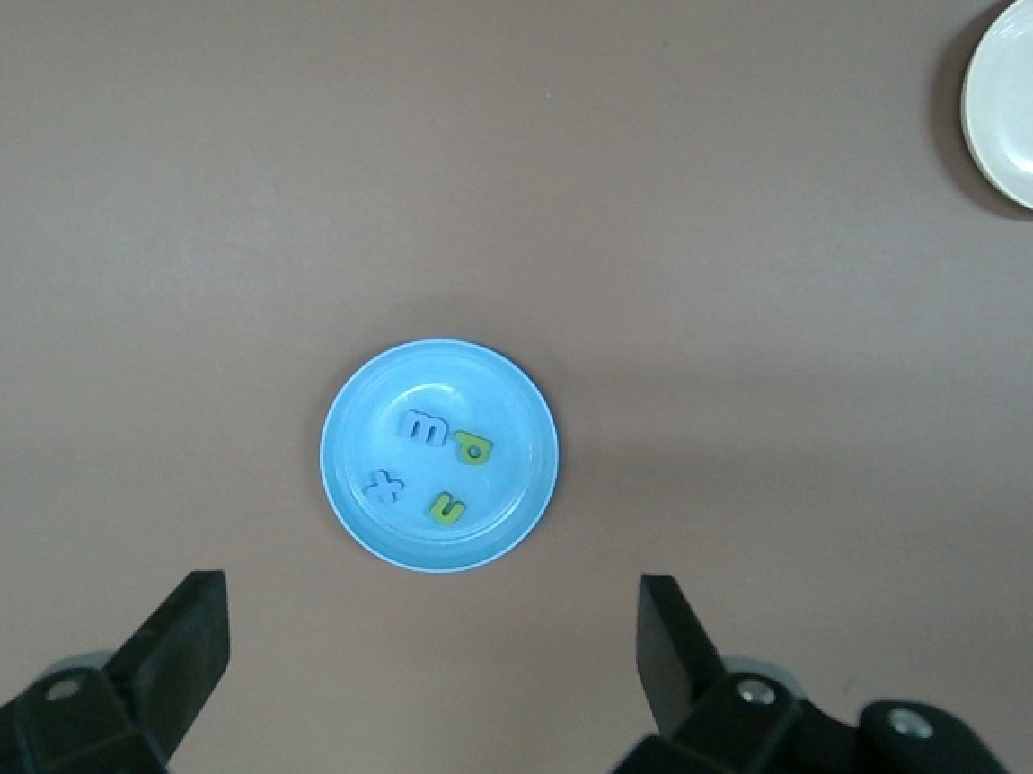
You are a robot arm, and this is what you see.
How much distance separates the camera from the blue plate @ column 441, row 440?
60.4 cm
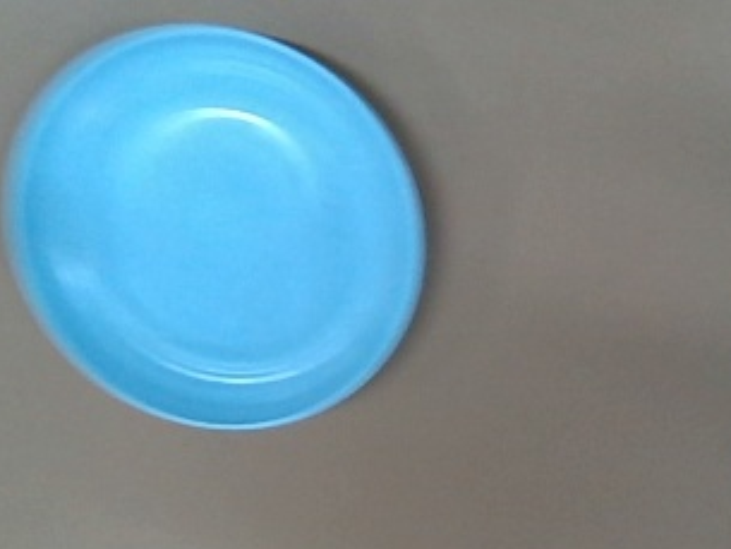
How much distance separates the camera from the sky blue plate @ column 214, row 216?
46.4 cm
